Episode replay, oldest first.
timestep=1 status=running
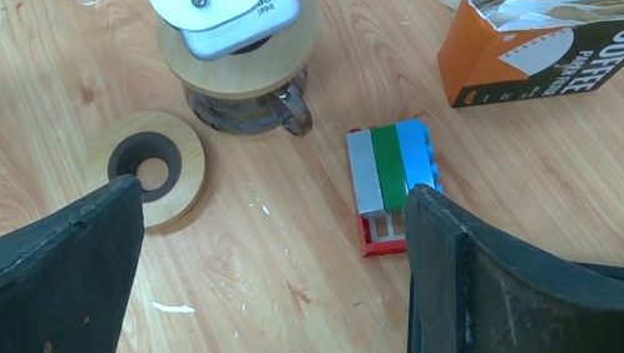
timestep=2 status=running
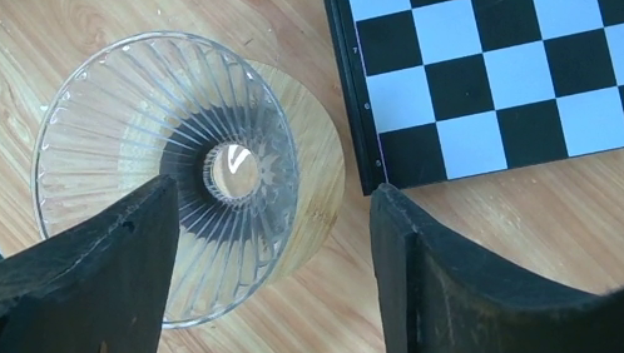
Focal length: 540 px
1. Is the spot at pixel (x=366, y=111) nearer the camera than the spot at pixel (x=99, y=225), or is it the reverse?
spot at pixel (x=99, y=225)
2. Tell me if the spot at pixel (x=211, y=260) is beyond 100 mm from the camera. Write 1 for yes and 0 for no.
1
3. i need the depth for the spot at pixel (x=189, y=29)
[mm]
375
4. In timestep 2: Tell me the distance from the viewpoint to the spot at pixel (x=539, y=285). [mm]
78
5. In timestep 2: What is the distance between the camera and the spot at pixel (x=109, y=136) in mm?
205
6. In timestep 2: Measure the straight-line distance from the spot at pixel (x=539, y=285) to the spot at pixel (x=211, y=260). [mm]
142
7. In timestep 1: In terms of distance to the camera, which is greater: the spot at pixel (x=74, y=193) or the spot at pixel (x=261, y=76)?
spot at pixel (x=74, y=193)
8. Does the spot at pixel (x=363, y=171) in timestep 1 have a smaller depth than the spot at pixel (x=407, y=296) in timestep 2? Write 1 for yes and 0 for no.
0
